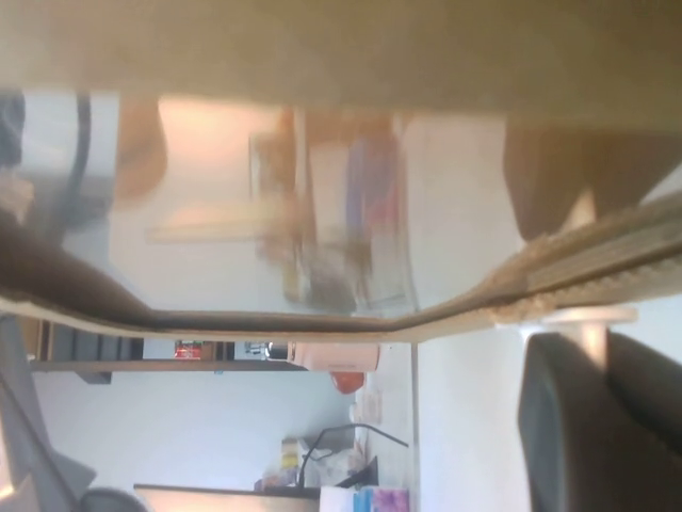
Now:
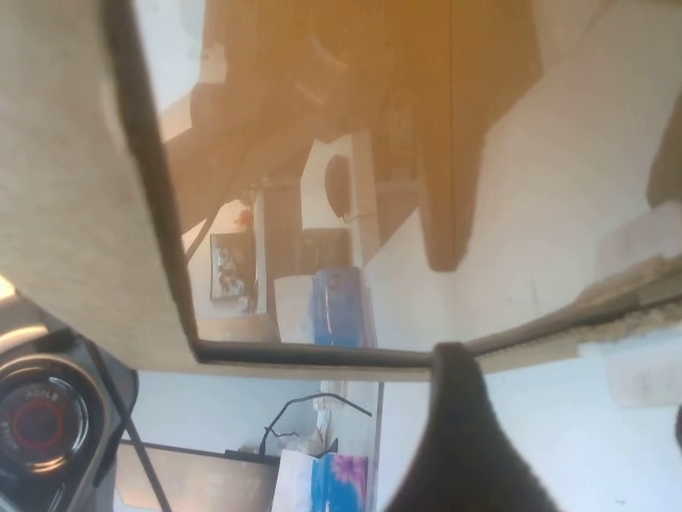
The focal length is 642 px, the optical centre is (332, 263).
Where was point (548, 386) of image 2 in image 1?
hidden
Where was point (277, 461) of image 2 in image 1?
[317, 496]
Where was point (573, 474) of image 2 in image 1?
out of view
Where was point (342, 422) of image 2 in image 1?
[380, 442]
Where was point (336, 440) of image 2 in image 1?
[375, 457]
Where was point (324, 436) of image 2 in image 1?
[364, 449]
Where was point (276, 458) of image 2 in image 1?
[316, 491]
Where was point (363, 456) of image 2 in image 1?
[404, 488]
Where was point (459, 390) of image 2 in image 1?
on the gripper
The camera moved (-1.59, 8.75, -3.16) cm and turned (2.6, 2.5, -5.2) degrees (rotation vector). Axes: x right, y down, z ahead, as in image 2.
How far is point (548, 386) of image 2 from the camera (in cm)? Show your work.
Match in image 1: hidden, so can't triangulate
Depth by eye ≈ 45.9 cm
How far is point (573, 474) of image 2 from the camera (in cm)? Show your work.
Match in image 1: out of view, so can't triangulate
Depth by eye ≈ 40.7 cm
